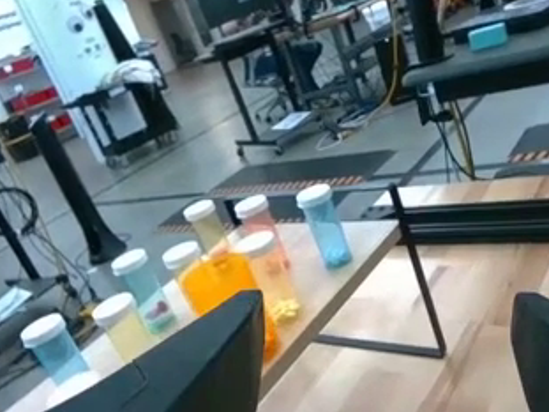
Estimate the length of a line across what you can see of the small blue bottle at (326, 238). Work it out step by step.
True size ≈ 6.5 cm
Opposite edges: (311, 188), (336, 267)
Size in the image = √((336 - 311)² + (267 - 188)²) = 83 px
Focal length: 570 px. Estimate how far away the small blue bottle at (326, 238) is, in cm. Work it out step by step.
Distance = focal length × true size / size in the image = 570 × 6.5 / 83 = 44.6 cm
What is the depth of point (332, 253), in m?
0.44
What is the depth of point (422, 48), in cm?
100.8
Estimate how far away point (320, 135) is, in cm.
442.8
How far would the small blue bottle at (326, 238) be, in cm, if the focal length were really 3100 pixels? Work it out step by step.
Distance = focal length × true size / size in the image = 3100 × 6.5 / 83 = 242.8 cm
